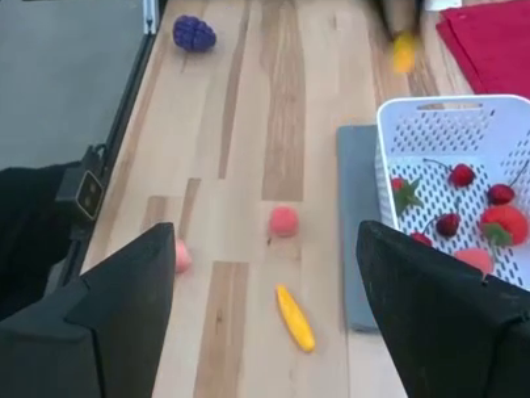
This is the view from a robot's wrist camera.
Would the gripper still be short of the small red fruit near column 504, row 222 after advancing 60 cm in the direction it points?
no
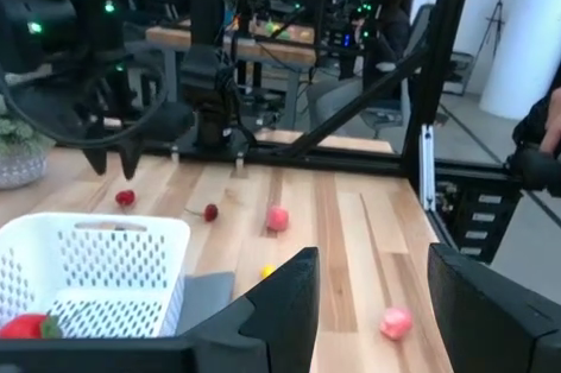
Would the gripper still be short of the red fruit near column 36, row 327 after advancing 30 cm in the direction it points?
no
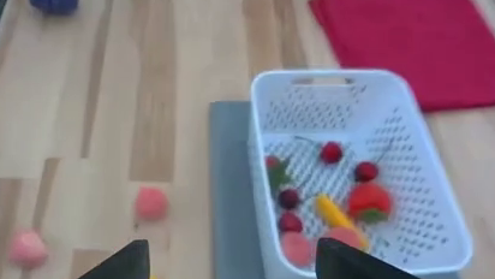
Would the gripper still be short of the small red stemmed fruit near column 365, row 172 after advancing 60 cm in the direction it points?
no
